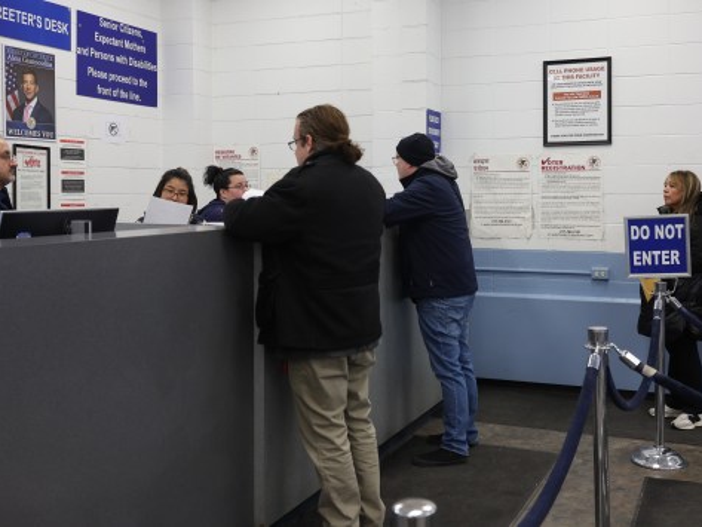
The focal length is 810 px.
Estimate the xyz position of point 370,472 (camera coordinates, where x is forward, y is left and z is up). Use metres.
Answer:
(2.97, -0.07, -0.77)

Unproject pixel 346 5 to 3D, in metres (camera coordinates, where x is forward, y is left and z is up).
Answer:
(5.72, 0.03, 1.83)

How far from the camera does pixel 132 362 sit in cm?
229

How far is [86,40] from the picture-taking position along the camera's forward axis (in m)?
5.31

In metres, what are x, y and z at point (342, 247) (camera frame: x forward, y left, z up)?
(2.73, 0.03, 0.06)

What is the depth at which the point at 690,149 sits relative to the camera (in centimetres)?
485

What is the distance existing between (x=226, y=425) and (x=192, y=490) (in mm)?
258

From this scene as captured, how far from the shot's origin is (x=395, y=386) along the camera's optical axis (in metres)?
4.09

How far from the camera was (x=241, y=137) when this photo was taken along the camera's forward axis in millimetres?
6078

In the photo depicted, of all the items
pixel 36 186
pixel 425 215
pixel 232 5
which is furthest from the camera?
pixel 232 5

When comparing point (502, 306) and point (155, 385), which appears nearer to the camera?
point (155, 385)

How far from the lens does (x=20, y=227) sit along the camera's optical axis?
2.56 m

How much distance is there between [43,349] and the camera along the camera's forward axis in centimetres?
197

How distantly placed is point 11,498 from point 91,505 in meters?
0.28

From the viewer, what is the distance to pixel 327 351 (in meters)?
2.73

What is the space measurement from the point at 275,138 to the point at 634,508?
3704mm

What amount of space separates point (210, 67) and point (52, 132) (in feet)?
4.85

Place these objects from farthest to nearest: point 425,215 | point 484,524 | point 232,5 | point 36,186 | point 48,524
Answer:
point 232,5 > point 36,186 > point 425,215 > point 484,524 > point 48,524

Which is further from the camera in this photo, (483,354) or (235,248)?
(483,354)

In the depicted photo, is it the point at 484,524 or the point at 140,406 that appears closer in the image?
the point at 140,406

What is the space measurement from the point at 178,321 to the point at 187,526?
0.65 metres

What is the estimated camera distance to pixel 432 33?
5.32m

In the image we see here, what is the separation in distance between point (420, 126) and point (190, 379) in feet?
10.1
